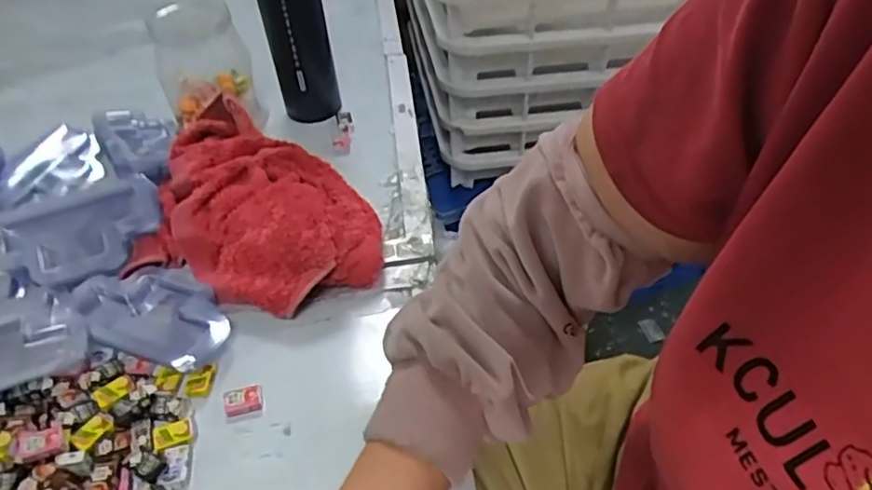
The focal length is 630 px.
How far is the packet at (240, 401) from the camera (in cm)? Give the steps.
Opposite edges: (223, 405), (262, 396)
True size ≈ 2.9 cm
Size in the image = √((262 - 223)² + (405 - 396)²) = 40 px
Depth = focal length × true size / size in the image = 630 × 2.9 / 40 = 45.7 cm
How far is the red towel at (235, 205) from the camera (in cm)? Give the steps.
Opposite edges: (160, 185), (381, 272)
True size ≈ 21.4 cm
Size in the image = √((381 - 160)² + (272 - 185)²) = 238 px
Depth = focal length × true size / size in the image = 630 × 21.4 / 238 = 56.6 cm
